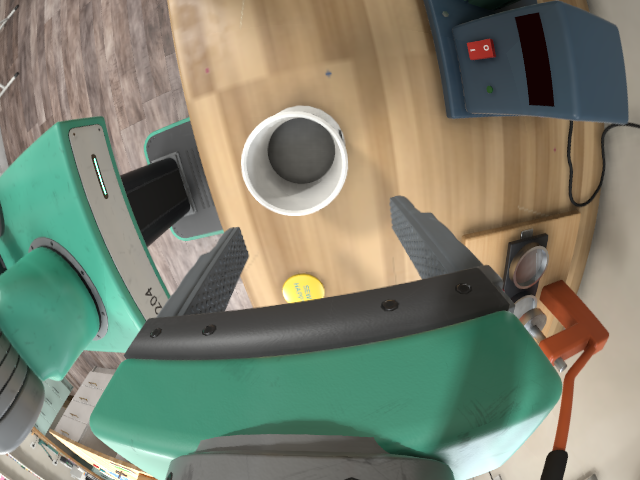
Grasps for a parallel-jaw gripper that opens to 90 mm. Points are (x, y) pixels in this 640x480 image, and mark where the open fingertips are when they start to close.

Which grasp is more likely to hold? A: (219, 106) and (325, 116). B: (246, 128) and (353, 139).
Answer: B

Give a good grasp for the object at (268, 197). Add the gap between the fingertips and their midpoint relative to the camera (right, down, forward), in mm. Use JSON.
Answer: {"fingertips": [[264, 131], [337, 169]], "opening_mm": 90, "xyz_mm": [-20, -97, 287]}

